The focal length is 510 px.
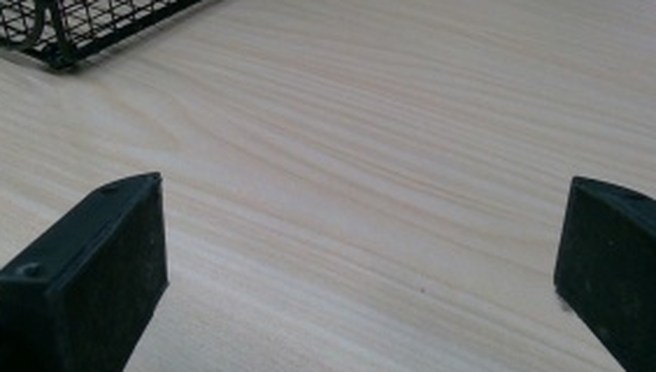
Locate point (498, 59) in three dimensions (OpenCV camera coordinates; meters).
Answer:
(0.096, -0.071, 0.284)

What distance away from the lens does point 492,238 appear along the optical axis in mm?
180

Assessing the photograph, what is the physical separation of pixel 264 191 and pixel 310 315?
2.06 inches

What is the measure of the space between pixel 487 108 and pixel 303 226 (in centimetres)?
12.2

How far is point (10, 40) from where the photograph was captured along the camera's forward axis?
21.6cm

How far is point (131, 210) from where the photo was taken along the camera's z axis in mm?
70

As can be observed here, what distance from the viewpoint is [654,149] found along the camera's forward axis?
23.6 cm

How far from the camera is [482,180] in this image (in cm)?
20.3

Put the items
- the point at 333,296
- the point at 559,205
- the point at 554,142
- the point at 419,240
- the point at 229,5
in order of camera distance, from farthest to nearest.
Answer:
the point at 229,5 → the point at 554,142 → the point at 559,205 → the point at 419,240 → the point at 333,296

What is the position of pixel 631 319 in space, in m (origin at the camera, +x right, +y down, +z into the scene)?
(0.047, 0.021, 0.081)

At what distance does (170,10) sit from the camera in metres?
0.260

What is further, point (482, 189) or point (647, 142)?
point (647, 142)

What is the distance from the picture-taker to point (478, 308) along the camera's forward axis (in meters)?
0.158

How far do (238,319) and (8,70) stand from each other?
0.161 metres

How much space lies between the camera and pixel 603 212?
86 millimetres

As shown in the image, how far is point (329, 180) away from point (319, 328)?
0.206 ft

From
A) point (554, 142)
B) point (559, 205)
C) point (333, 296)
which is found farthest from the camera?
point (554, 142)

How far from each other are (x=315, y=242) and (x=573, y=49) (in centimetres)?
22.8

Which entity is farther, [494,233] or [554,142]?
[554,142]

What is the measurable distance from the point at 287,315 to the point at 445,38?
20.9 centimetres

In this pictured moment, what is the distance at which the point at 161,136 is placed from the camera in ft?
0.644

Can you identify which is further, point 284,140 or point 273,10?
point 273,10

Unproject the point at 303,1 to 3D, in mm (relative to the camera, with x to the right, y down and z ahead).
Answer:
(-15, -115, 307)
